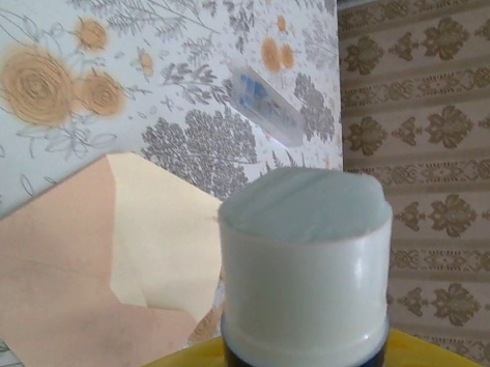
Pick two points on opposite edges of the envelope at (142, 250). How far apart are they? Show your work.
True span ≈ 19.2 cm
Edges: (3, 338), (218, 204)
Span in the image = √((218 − 3)² + (338 − 204)²) = 253 px
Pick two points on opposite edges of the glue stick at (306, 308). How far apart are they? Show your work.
True span ≈ 2.2 cm
Edges: (225, 308), (385, 308)
Span in the image = 385 − 225 = 160 px
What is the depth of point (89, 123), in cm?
26.2
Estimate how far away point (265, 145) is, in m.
0.452
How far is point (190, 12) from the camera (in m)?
0.351
